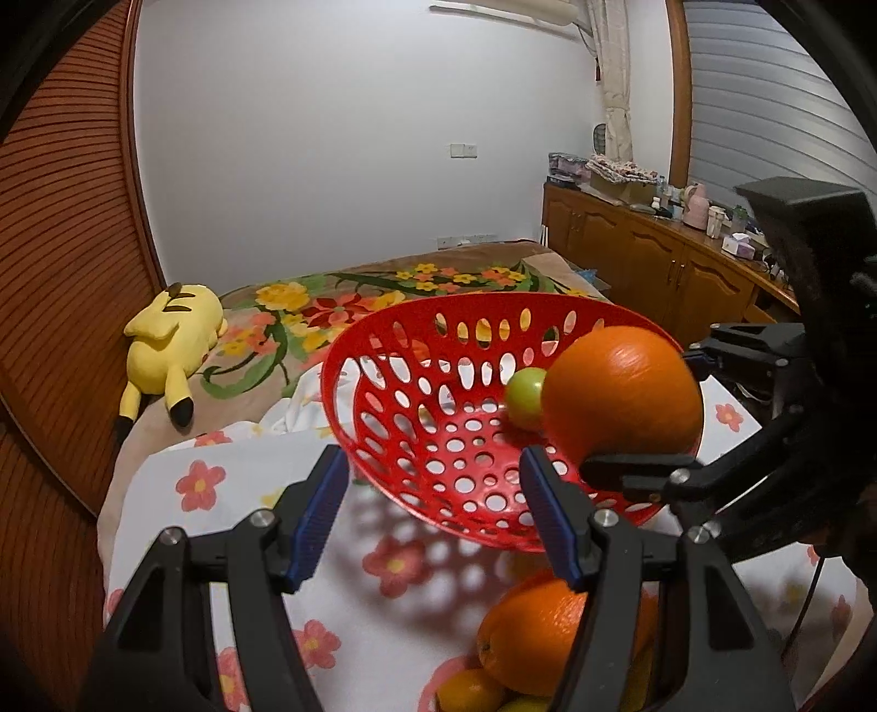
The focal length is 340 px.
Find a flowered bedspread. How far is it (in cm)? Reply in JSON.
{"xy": [329, 307], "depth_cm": 107.3}
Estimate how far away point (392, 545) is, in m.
0.21
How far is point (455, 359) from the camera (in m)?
0.30
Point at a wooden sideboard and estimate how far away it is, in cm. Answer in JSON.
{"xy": [658, 263], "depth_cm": 130.3}
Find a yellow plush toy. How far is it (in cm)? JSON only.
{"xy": [165, 345], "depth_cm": 62.3}
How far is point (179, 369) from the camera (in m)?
0.64
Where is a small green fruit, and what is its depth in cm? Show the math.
Location: (524, 392)
Opposite edges: (522, 429), (526, 367)
Span in pixels = √((526 − 522)² + (429 − 367)²) = 62 px
Real span ≈ 5.2 cm
Depth = focal length × real span / span in pixels = 340 × 5.2 / 62 = 28.5 cm
